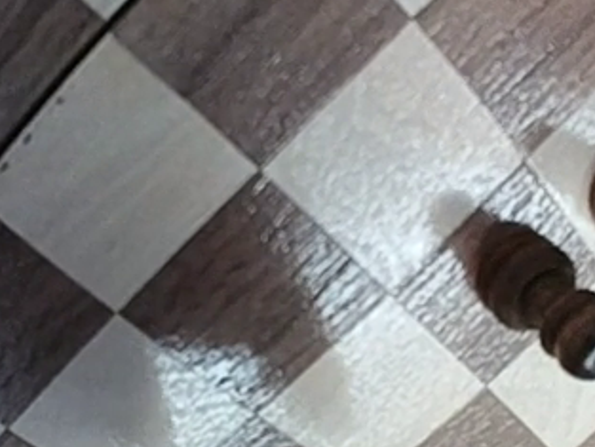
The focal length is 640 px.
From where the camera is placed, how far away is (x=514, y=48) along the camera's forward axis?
9.1 cm

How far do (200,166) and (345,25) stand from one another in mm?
28

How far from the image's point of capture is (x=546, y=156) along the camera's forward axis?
9.8 centimetres

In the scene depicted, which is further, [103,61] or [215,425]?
[215,425]

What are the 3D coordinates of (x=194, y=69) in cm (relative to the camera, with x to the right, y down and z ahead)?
(-1.4, -2.1, 8.4)

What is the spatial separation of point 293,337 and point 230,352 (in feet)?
0.034

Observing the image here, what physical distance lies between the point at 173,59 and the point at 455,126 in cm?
4.2

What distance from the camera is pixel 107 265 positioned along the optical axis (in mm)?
91

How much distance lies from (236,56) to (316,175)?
0.068 ft

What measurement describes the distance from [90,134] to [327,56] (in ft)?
0.113

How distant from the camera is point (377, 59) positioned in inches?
3.46

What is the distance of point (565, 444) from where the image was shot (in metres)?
0.123

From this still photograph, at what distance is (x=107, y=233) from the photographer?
0.293 ft

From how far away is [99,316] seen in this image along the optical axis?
0.094 metres

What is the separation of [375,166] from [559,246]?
0.038 meters

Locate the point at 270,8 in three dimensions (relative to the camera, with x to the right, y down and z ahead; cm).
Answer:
(-0.3, -2.9, 8.3)

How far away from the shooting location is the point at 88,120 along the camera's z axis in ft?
0.274

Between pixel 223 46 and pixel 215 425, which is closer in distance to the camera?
pixel 223 46

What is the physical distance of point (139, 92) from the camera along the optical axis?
84mm

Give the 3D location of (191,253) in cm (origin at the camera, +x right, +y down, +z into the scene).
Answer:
(-1.6, 0.4, 9.3)
